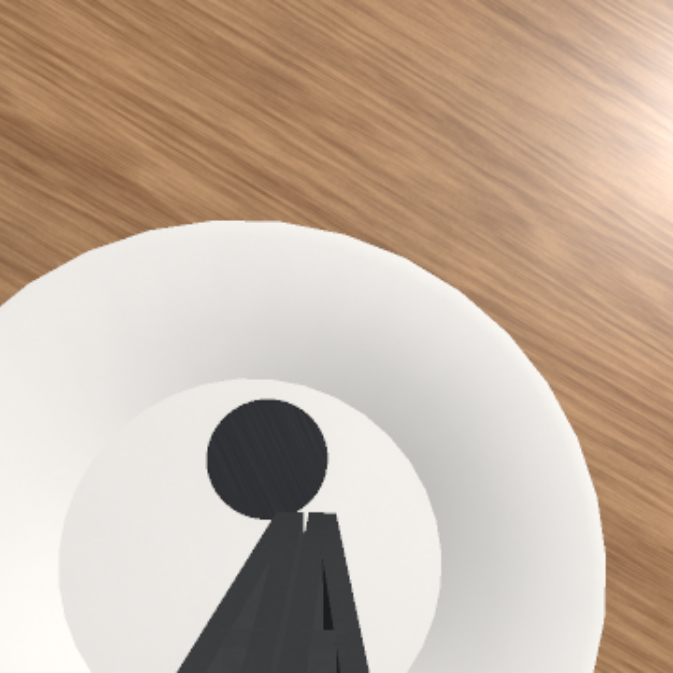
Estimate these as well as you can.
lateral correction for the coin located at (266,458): left
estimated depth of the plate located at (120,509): 16.6 centimeters
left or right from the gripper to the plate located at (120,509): left
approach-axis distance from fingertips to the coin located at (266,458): 4.8 centimeters
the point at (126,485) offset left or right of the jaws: left 4.3 centimeters
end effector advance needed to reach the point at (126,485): 4.7 centimeters
